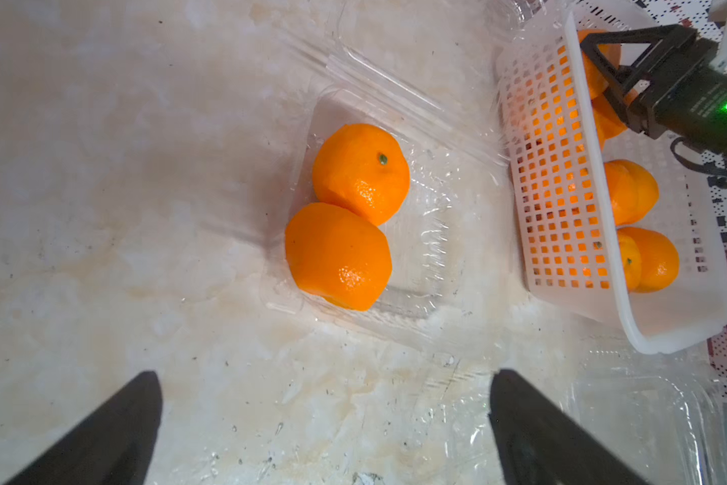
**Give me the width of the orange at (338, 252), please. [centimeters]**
About 5.3 centimeters.

